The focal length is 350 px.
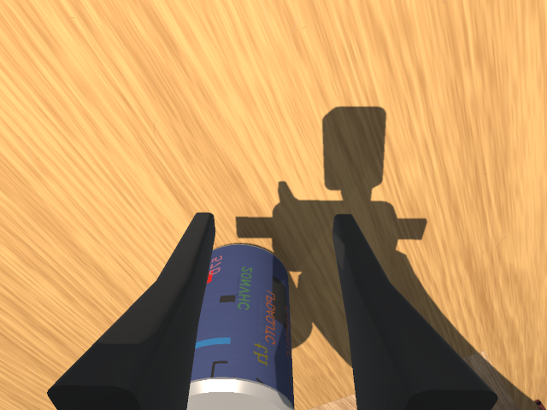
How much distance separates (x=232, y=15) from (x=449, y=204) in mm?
183

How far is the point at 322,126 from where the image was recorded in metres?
0.210

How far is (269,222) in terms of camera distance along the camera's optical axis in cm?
25.0

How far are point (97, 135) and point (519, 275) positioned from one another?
32.6cm

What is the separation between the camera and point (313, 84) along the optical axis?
196 millimetres

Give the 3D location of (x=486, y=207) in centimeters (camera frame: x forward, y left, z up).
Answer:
(24.3, -14.8, -0.1)

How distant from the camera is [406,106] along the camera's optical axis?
203mm

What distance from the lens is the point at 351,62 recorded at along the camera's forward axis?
190 millimetres

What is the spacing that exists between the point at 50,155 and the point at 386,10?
214 mm

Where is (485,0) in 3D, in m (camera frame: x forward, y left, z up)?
(0.174, -0.105, 0.102)

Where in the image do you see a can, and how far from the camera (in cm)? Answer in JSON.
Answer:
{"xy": [244, 334], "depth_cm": 19.4}

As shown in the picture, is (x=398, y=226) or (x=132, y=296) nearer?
(x=398, y=226)

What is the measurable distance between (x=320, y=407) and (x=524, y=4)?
401mm

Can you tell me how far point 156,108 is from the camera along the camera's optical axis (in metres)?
0.204

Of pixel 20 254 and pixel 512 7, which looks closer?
pixel 512 7

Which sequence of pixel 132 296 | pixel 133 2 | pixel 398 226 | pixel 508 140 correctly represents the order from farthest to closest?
pixel 132 296, pixel 398 226, pixel 508 140, pixel 133 2

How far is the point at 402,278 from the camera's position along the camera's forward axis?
28.1 cm

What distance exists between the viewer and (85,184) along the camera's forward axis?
233mm
